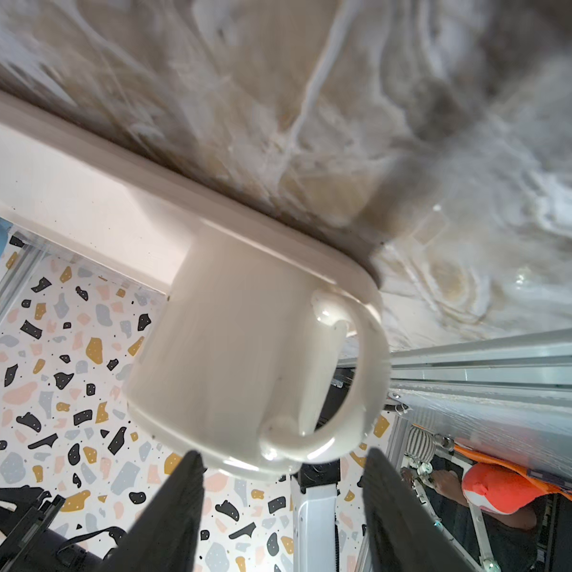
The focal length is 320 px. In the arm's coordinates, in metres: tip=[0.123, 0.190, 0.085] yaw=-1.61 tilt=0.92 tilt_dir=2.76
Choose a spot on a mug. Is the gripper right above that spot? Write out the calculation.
Mug: at (238, 356)
Where the gripper would land: (363, 241)
Gap right in the image ≈ -0.025 m
Gap up in the image ≈ -0.009 m
Image right, in the arm's axes = (cos(yaw), sin(yaw)) = (cos(-1.61), sin(-1.61)) = (-0.039, -0.999)
Image up, in the arm's axes = (-sin(yaw), cos(yaw)) = (0.999, -0.039)
Move = gap right * image right + gap up * image up = -0.025 * (-0.039, -0.999) + (-0.009) * (0.999, -0.039) = (-0.008, 0.025) m
Goal = tip + move = (0.123, 0.190) + (-0.008, 0.025) = (0.115, 0.215) m
Length of the move = sqrt((-0.008)^2 + 0.025^2) = 0.026 m
Lined up (within 0.02 m)? 0.026 >= 0.02, so no
